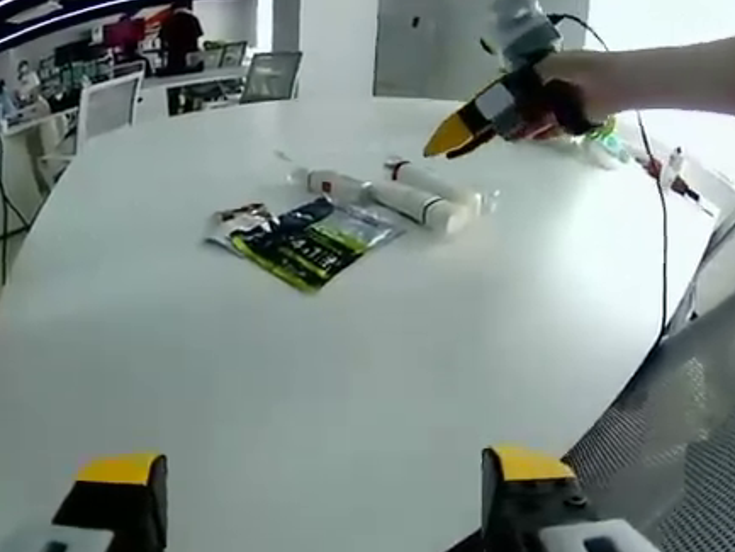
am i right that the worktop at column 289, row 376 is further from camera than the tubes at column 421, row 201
Nope.

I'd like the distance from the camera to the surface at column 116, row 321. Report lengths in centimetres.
25.0

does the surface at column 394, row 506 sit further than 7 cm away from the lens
Yep.

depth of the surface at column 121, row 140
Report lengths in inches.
28.1

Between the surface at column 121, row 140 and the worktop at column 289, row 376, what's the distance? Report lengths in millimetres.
859

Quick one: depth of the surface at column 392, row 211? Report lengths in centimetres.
44.3

